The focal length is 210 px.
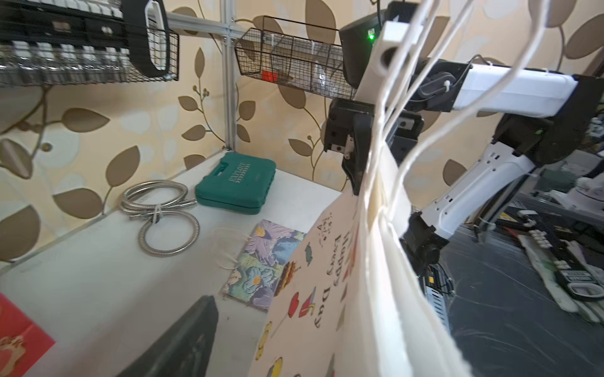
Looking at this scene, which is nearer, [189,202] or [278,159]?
[189,202]

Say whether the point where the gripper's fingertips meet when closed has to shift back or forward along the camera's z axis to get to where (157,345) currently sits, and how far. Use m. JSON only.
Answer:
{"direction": "back", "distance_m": 0.029}

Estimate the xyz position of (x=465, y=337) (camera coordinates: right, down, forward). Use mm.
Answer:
(339, 289, 434)

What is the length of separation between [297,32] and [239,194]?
20.26 inches

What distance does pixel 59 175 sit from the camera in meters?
0.45

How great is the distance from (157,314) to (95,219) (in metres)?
0.32

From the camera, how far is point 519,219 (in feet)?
2.38

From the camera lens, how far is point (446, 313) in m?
0.47

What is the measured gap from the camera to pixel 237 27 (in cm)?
73.2

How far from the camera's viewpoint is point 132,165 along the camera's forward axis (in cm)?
58.7

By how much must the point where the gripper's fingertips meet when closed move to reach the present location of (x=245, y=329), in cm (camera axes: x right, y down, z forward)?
(-10.1, 18.9, 28.6)

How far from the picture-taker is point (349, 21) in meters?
0.62

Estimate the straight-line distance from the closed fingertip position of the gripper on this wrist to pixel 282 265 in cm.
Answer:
42.2

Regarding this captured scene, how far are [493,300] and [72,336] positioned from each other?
0.86 metres

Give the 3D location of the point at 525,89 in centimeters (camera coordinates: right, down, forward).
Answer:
(33.5, -13.8, 31.5)

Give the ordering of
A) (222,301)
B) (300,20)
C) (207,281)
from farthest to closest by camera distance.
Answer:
(300,20)
(207,281)
(222,301)

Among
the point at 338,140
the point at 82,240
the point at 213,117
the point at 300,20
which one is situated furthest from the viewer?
the point at 213,117

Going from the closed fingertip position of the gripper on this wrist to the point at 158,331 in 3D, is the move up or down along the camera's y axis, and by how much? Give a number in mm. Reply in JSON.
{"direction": "down", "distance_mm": 179}

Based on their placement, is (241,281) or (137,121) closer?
(241,281)

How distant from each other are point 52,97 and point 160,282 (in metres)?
0.39

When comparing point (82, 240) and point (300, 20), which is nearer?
point (82, 240)

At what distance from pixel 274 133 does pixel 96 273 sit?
0.66 m

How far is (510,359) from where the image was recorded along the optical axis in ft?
1.36

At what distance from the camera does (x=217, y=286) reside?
1.425ft

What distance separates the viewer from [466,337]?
1.424 feet

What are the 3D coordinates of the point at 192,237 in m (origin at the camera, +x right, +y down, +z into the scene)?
(-0.262, 0.112, 0.509)

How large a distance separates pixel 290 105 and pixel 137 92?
46.7 centimetres
